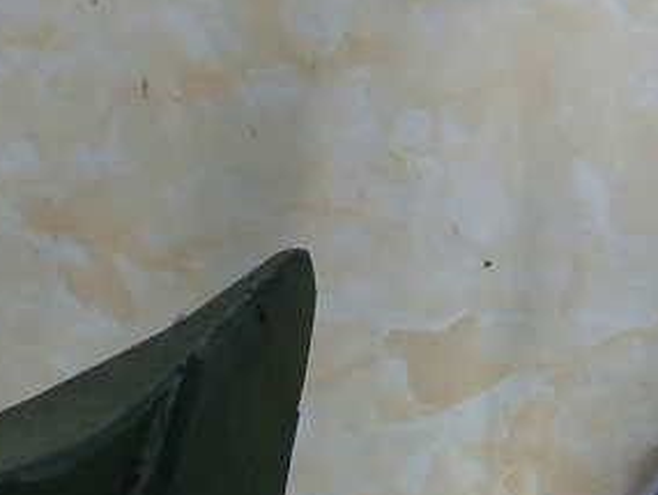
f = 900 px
Operator: Guess how far the spot at (x=355, y=394) is from the lens. (in millimeters) Just the number.
Robot: 300
Operator: Where along the depth axis is the spot at (x=500, y=470), counting from the camera (millimeters)? Just the number.
Robot: 297
Operator: Find the distance between the spot at (x=656, y=224) and the camera. (in millimeters) Just the number.
Robot: 304
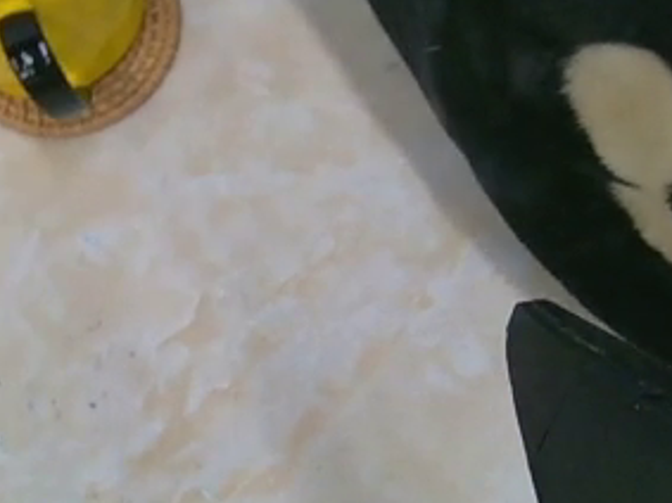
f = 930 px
Operator: Guess how far the spot at (x=542, y=43) is from the lens. (in millimeters) Just the number.
Robot: 243
Operator: Where along the depth axis is the spot at (x=260, y=406), counting from the camera (millimeters)? Just the number.
Robot: 337
Operator: Find the distance between the spot at (x=651, y=39) and the camera. (in millimeters) Just the number.
Robot: 211
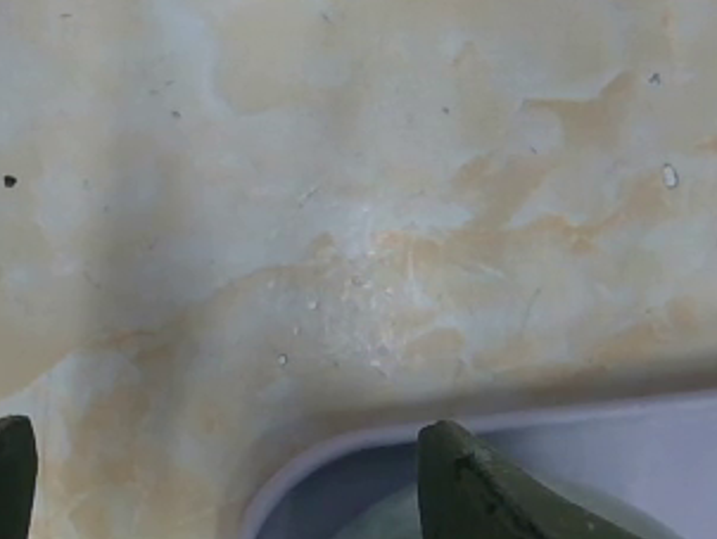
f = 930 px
Operator: Guess how far the spot at (x=392, y=27) is from the lens. (in millimeters) Just the number.
Robot: 204
Operator: Where along the depth axis is the spot at (x=179, y=340), counting from the camera (millimeters)? Just the number.
Robot: 194
Operator: Find the distance between the spot at (x=20, y=143) and the camera. (in millimeters) Just the number.
Robot: 178
